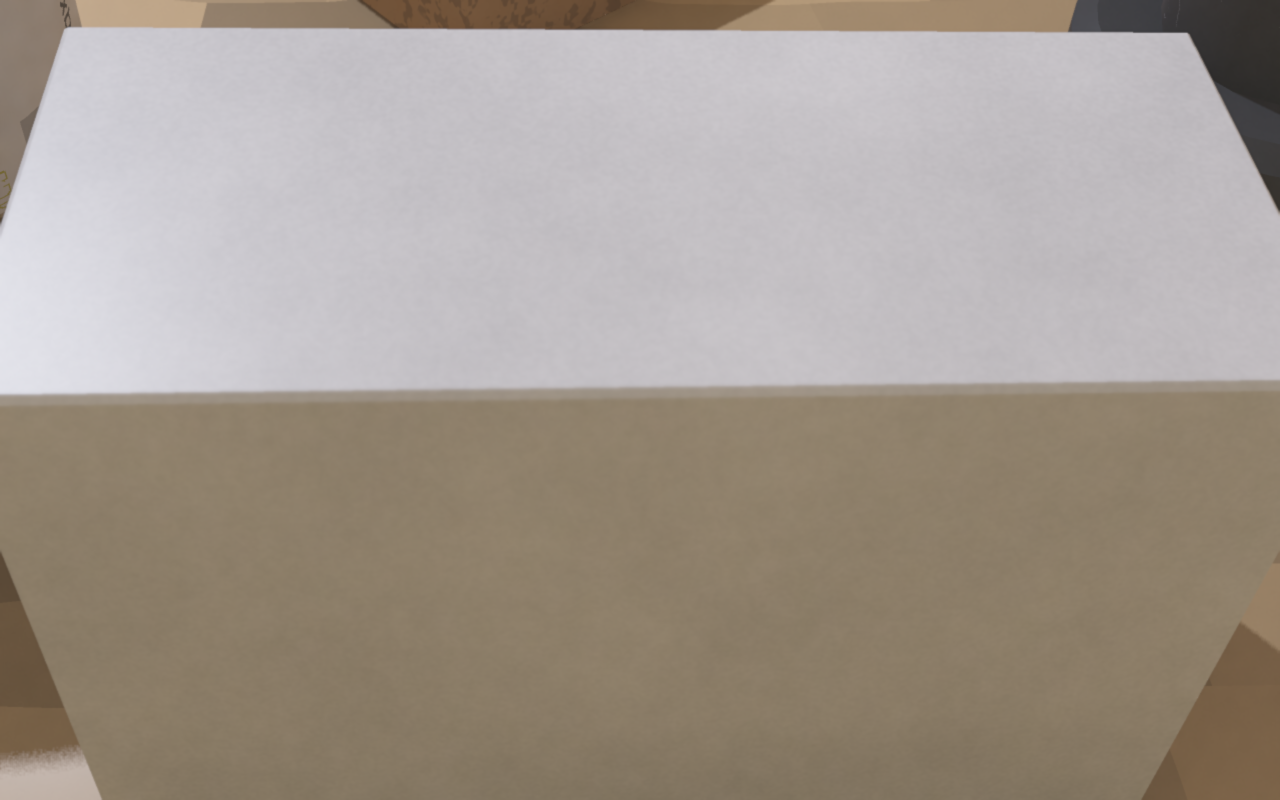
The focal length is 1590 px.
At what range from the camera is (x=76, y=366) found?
0.16 meters

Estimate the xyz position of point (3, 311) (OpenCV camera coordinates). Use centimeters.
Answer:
(-6.5, -0.9, 16.2)

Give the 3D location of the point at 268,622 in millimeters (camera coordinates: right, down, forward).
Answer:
(-43, 26, 183)

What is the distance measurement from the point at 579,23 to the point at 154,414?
0.22 metres

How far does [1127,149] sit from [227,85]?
107mm

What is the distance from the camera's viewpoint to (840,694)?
7.94 inches

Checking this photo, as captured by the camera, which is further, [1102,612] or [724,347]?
[1102,612]

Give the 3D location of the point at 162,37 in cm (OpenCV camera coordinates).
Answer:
(-5.9, -4.4, 19.5)

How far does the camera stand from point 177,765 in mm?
205

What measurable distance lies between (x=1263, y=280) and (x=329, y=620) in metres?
0.11

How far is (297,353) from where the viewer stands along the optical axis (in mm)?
160

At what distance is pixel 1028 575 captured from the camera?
0.608 feet

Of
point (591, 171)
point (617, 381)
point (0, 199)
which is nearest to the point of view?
point (617, 381)

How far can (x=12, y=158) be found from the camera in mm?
291

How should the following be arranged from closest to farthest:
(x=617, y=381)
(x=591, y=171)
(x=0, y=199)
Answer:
(x=617, y=381), (x=591, y=171), (x=0, y=199)

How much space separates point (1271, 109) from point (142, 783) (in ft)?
0.72

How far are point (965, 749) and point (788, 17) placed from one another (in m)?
0.20

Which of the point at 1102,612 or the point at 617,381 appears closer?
the point at 617,381

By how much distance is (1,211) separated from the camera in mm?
295

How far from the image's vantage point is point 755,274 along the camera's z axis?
17.1cm

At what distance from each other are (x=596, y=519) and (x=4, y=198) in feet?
0.57

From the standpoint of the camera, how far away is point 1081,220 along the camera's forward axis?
180 mm
